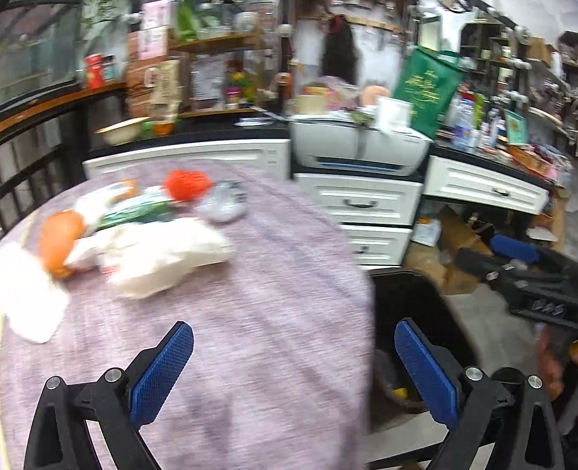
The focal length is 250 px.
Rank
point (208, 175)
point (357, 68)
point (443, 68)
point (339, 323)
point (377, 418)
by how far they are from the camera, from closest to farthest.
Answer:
point (339, 323) < point (377, 418) < point (208, 175) < point (443, 68) < point (357, 68)

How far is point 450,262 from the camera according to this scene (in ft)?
3.433

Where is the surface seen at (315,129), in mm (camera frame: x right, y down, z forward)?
(72, -292, 652)

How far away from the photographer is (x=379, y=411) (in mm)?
307

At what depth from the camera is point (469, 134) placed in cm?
70.4

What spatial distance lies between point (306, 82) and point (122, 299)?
3.283 feet

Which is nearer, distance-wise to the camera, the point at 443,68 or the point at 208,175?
the point at 208,175

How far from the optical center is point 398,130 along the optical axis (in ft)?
2.103

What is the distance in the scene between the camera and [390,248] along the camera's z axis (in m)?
0.900

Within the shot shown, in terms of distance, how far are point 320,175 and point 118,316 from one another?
0.678 metres

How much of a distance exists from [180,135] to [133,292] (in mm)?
657

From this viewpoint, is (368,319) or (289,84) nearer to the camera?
(368,319)

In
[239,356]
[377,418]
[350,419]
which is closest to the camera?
[350,419]

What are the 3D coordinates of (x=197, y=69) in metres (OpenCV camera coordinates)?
(-0.353, -0.644, 0.775)

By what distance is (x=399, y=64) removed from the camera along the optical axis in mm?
863

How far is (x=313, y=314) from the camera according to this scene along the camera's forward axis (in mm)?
213

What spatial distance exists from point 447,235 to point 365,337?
44.85 inches

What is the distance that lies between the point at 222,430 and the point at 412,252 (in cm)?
108.6

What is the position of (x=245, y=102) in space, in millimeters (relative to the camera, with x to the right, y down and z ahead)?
(-174, -533, 898)

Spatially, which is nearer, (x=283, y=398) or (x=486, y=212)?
(x=283, y=398)

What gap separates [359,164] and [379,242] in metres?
0.313

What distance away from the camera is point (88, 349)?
159 millimetres

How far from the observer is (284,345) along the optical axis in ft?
0.608
